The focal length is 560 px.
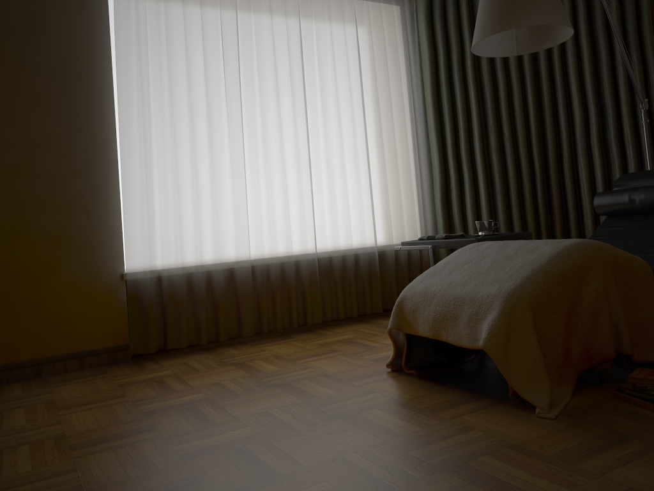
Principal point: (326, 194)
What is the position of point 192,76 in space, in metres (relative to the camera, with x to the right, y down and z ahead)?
(-0.79, -0.69, 3.30)

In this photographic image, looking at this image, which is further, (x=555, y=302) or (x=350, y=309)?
(x=350, y=309)

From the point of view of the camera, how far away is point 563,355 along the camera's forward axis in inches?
75.9

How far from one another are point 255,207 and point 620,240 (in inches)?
78.3

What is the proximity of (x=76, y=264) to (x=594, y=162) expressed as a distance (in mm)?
3285

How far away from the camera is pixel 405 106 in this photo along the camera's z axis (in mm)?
4076

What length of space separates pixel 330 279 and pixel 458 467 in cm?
224

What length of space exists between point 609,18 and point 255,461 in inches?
115

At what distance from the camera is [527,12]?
7.89 feet

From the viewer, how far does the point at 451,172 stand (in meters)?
3.99

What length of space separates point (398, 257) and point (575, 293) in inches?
78.0

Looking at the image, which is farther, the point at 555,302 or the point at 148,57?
the point at 148,57

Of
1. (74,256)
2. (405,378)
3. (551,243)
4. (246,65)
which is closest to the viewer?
(551,243)

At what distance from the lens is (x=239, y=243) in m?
3.32

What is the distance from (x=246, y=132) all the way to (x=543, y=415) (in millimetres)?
2333

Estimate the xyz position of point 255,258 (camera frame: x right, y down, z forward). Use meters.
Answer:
(-0.43, 0.39, 3.41)

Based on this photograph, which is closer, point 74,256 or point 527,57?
point 74,256

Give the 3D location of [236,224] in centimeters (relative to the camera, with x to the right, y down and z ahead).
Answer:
(-53, 17, 332)

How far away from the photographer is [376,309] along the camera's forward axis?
148 inches

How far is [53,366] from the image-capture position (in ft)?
9.44

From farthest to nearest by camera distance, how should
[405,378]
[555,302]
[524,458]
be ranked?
[405,378] → [555,302] → [524,458]

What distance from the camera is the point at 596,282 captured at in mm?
2032

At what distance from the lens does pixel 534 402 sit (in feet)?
5.76
